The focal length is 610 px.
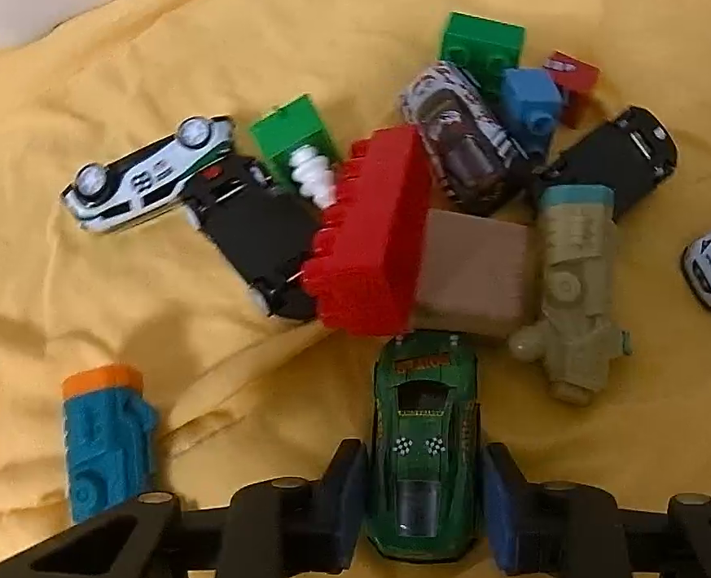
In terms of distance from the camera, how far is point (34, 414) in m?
0.168

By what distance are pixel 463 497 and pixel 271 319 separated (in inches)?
3.18

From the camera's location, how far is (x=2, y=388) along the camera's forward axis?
0.169 metres

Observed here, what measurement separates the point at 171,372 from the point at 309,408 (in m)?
0.045

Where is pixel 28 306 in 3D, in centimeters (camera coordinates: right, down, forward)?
(-11.5, 0.5, 19.1)

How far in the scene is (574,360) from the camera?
16.2 centimetres

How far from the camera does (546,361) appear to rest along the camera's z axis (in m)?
0.165

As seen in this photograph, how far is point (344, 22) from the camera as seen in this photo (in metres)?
0.259

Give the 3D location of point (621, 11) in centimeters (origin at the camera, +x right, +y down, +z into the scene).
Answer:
(12.9, -14.2, 26.2)

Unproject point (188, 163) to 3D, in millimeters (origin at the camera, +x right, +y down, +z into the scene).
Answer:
(-56, -42, 194)

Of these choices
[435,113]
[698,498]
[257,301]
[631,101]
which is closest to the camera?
[698,498]

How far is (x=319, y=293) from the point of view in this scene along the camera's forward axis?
154 millimetres

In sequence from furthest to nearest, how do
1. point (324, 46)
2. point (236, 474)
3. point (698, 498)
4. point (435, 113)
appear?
1. point (324, 46)
2. point (435, 113)
3. point (236, 474)
4. point (698, 498)

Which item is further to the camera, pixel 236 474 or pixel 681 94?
pixel 681 94

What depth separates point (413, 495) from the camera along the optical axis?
0.139 meters

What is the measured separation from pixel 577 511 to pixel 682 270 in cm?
13.5

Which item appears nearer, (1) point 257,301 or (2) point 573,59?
(1) point 257,301

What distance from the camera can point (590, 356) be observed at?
162 millimetres

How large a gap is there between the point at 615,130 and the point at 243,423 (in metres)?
0.161

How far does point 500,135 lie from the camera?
19.2 centimetres

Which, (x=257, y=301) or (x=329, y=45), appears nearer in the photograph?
(x=257, y=301)

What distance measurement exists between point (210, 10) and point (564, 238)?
0.199 metres

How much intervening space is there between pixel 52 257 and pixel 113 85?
85 mm
